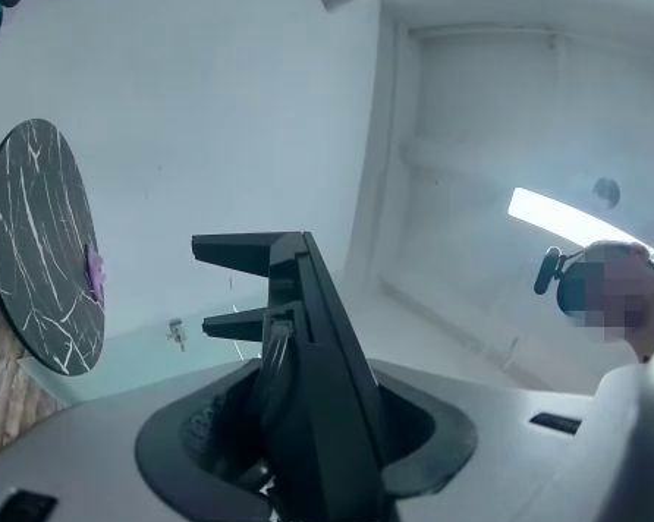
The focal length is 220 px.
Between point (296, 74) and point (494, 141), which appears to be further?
point (494, 141)

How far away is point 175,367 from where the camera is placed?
124.4 centimetres

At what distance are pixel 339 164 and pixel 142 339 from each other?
1777 millimetres

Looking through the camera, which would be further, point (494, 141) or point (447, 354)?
point (447, 354)

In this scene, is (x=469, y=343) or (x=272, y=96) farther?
(x=469, y=343)

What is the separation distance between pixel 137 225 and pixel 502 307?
304.1 cm

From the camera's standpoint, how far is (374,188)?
217.8cm

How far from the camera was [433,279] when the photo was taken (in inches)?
100.36

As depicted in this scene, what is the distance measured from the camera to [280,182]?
1.317 meters

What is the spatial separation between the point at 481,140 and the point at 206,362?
2.960 meters

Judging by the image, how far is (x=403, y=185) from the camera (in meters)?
2.367

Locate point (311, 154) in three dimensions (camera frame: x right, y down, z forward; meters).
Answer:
(-0.093, -0.702, 1.365)

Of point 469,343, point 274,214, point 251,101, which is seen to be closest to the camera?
point 251,101

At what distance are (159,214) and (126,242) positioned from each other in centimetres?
22.5

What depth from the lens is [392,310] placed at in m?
2.872

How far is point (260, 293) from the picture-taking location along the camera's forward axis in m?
1.596

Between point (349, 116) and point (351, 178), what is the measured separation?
0.465 metres

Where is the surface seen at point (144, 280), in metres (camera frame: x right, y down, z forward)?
(-1.009, 0.119, 0.996)

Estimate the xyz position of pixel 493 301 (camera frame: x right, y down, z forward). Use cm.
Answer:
(174.6, 42.7, 205.0)

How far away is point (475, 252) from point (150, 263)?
107.10 inches

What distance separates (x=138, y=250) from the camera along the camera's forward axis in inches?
36.26

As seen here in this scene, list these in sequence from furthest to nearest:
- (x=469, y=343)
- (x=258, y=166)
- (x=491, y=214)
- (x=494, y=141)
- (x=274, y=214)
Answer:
1. (x=469, y=343)
2. (x=491, y=214)
3. (x=494, y=141)
4. (x=274, y=214)
5. (x=258, y=166)

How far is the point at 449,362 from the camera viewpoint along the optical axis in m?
2.252
